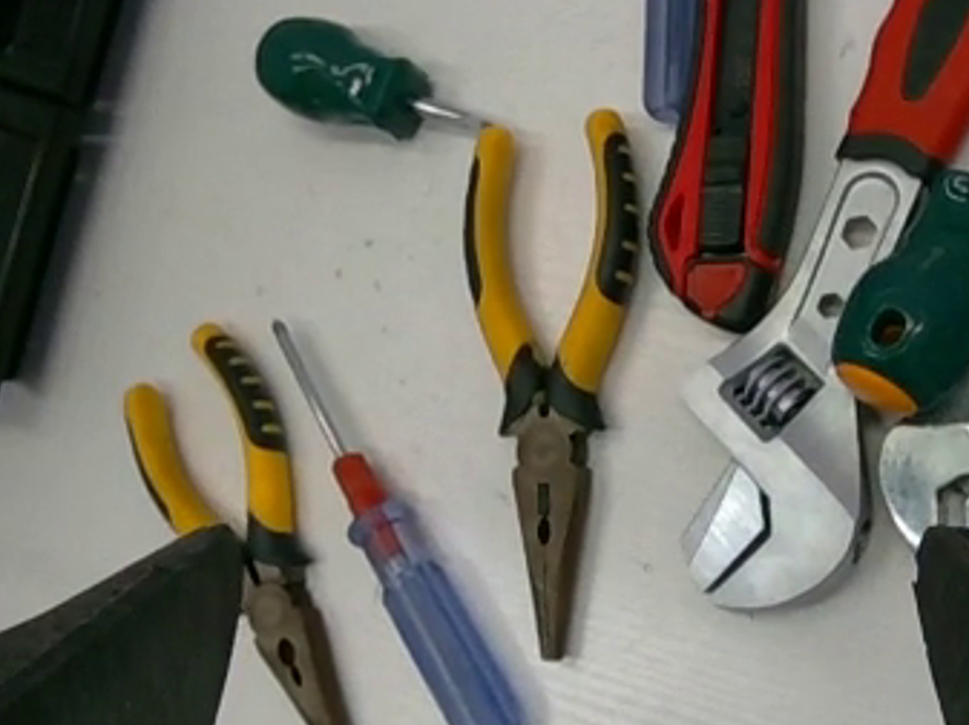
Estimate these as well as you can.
Q: If the gripper were lined up over the red-handled adjustable wrench at (780, 527) but meant to reach the blue-handled screwdriver at (472, 691), which way should it shift in the image, right or left?
(A) right (B) left
A: B
Q: In a Cartesian frame with y pointing up over the image, would subtracting the y of the blue-handled screwdriver at (472, 691) from the y of the red-handled adjustable wrench at (780, 527) give a negative or positive number?
(A) positive (B) negative
A: A
Q: Would the red-handled adjustable wrench at (780, 527) be left of centre in a horizontally flipped copy of this image?
(A) no (B) yes
A: B
